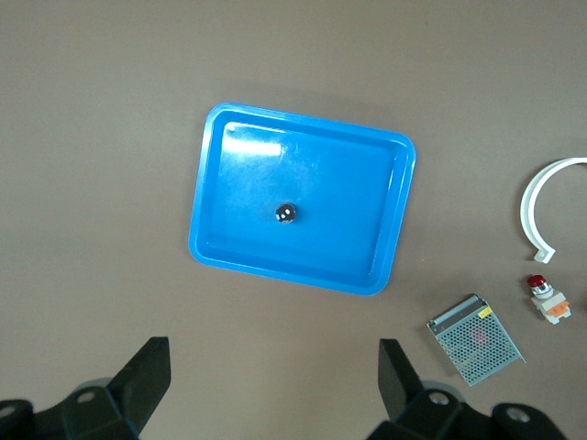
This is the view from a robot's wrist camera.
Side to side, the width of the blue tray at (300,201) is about 33.2 centimetres.
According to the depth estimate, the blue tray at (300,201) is 59.8 centimetres from the camera.
